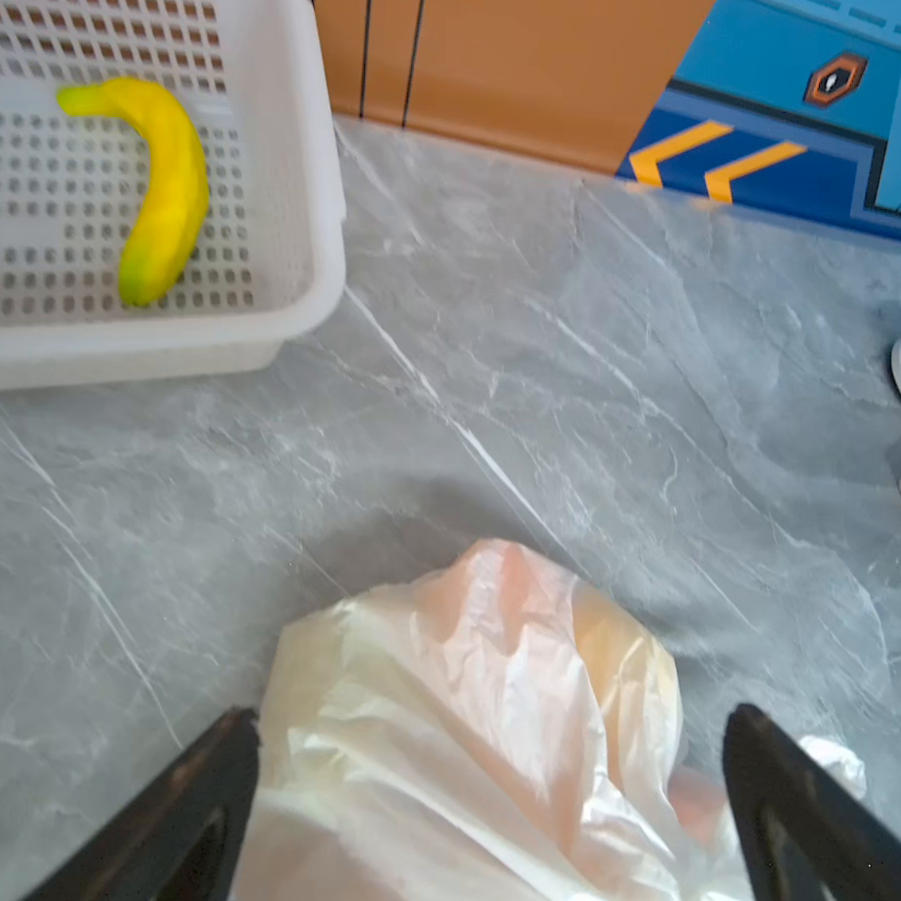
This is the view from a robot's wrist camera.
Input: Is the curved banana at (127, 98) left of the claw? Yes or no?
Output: Yes.
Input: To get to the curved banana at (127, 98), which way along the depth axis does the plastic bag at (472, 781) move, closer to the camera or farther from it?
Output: Farther.
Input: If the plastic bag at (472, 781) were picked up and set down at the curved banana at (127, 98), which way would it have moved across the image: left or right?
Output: Left.
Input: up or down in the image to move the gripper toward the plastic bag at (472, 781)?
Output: Down.
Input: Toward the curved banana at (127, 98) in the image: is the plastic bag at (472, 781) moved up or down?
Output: Up.
